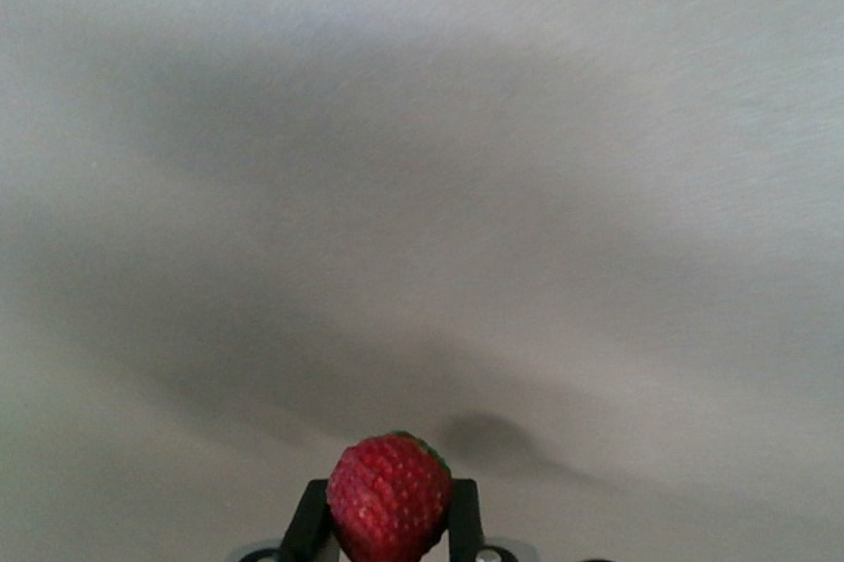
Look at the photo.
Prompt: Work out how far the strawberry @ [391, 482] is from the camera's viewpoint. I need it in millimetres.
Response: The camera is 136mm from the strawberry @ [391, 482].

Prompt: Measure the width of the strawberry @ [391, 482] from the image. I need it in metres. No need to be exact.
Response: I'd put it at 0.03m.

